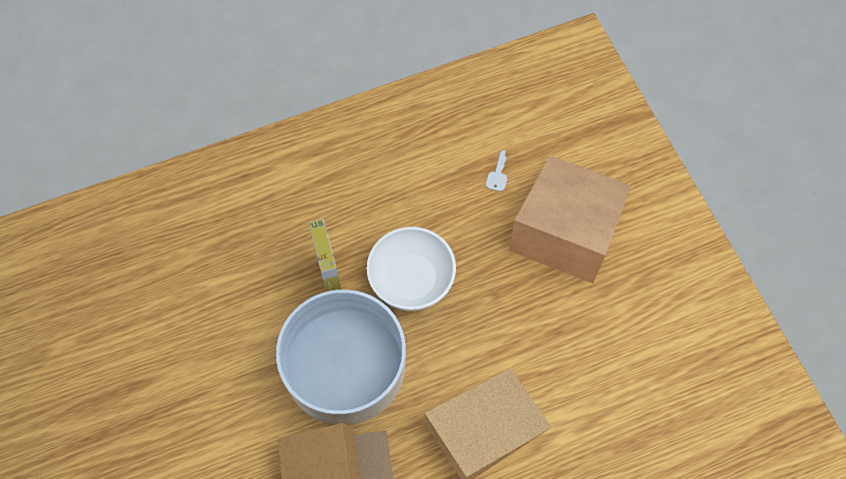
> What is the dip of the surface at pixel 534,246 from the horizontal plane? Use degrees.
90
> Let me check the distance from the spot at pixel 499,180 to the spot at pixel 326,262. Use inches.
10.3
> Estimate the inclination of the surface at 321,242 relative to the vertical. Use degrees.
90
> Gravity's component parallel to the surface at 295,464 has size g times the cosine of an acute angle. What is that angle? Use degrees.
72
